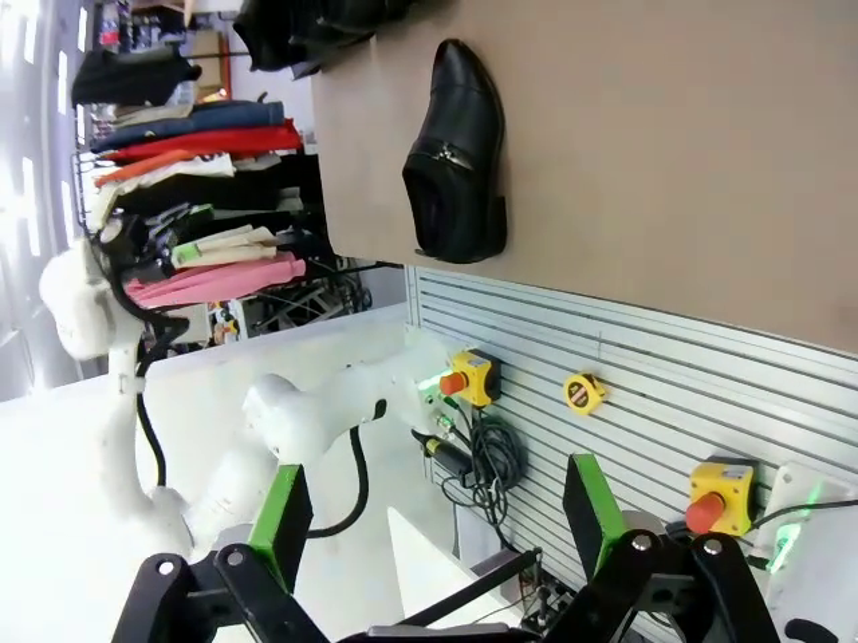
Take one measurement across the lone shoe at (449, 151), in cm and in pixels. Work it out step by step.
Real size ≈ 10.3 cm
Opposite edges: (409, 152), (500, 150)
Size in pixels = sqrt((500 - 409)^2 + (152 - 150)^2) = 91 px
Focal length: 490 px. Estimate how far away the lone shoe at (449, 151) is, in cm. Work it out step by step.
Distance from the camera = focal length * real size / size in pixels = 490 * 10.3 / 91 = 55.5 cm
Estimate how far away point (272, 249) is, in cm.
181.9
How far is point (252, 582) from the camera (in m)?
0.085
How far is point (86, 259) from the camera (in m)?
0.592
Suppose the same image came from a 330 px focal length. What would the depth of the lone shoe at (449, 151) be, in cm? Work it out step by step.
Distance from the camera = focal length * real size / size in pixels = 330 * 10.3 / 91 = 37.4 cm
